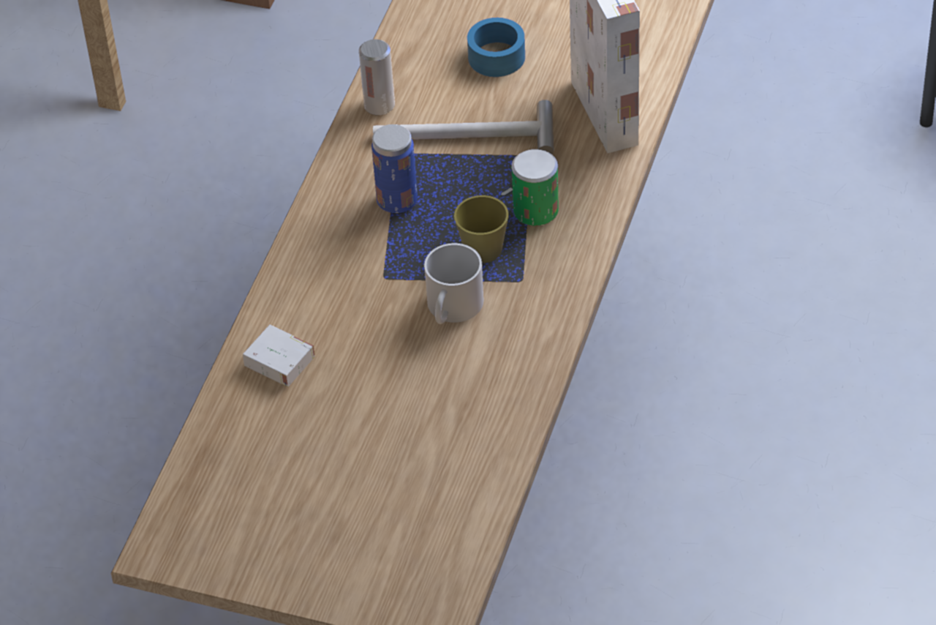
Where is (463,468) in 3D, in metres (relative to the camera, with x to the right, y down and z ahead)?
(-0.006, 0.236, 4.102)

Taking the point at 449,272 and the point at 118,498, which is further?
the point at 118,498

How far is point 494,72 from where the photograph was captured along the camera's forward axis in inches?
183.66

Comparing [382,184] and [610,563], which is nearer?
[382,184]

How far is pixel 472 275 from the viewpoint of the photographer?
433.0 centimetres

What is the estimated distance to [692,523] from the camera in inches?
200.03

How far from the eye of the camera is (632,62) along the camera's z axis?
4401mm

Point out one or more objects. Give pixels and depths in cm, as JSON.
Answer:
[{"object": "box", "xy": [607, 67], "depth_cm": 439.2}]

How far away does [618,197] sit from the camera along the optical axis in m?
4.468

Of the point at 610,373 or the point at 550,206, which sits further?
the point at 610,373

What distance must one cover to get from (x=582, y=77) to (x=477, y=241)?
41.0 centimetres

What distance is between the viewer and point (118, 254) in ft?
18.391

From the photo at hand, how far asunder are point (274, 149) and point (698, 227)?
92.7 centimetres

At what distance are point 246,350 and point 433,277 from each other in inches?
12.73

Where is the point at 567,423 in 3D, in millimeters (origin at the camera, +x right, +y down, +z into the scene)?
(192, 215, 5255)

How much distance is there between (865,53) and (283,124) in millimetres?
1276

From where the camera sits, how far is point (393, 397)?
13.783ft

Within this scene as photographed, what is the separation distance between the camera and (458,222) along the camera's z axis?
4360mm
